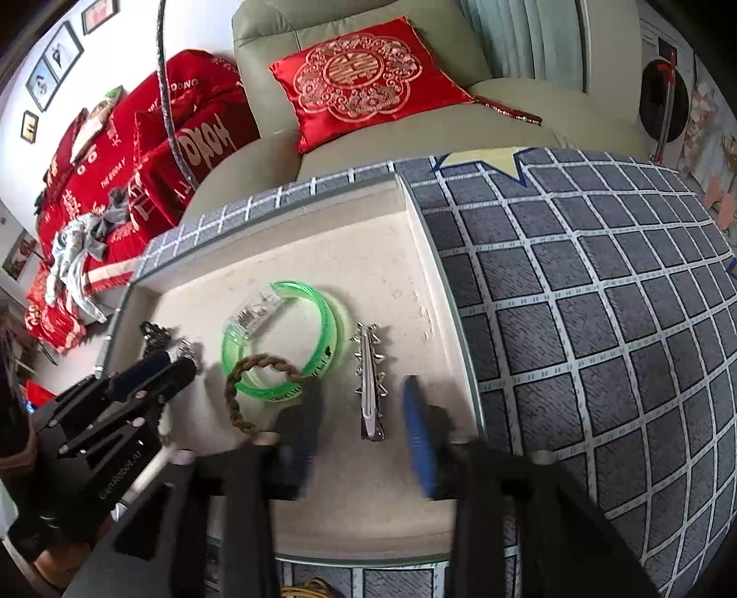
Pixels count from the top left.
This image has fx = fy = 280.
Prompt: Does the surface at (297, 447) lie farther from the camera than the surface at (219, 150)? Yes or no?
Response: No.

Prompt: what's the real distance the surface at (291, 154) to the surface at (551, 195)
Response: 573 mm.

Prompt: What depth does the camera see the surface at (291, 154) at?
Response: 566 mm.

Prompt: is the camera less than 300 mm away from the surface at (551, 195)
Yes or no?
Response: Yes.

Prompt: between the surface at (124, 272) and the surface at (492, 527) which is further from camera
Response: The surface at (124, 272).

